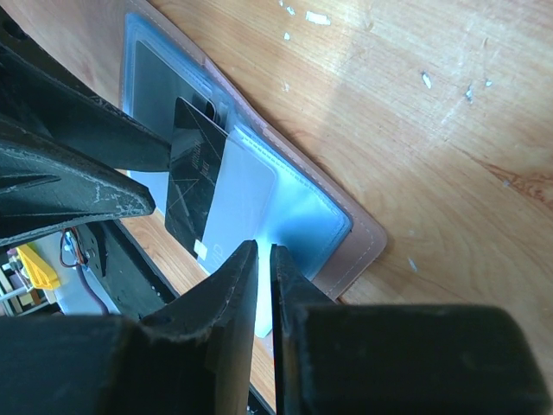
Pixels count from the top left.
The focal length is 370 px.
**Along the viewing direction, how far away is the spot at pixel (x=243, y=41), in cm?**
Approx. 13.1 cm.

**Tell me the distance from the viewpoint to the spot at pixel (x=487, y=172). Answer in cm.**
Approx. 8.8 cm.

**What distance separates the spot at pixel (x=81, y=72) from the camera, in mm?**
Approx. 252 mm.

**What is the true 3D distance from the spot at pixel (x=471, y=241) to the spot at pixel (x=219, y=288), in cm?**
Approx. 6.7 cm.

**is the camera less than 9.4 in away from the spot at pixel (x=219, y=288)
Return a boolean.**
True

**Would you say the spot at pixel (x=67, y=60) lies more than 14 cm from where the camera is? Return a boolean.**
True

